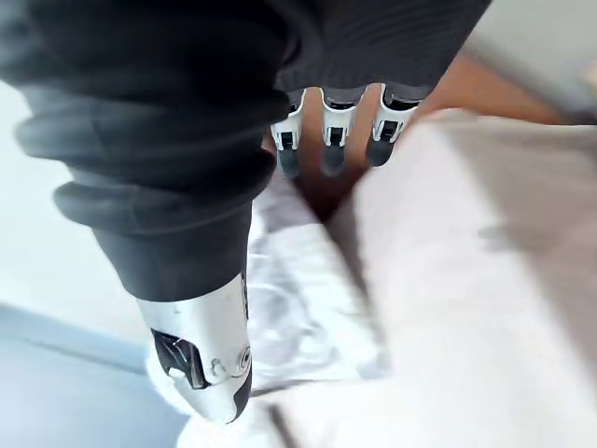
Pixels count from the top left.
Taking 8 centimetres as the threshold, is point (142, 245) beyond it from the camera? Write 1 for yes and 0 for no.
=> 0
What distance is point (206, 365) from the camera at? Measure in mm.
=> 82 millimetres
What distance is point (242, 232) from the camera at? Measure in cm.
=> 7.3 centimetres
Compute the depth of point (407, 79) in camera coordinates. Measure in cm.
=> 8.9 centimetres
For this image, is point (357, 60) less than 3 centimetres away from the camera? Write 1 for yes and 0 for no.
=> 0
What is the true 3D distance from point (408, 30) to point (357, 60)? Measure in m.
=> 0.014 metres
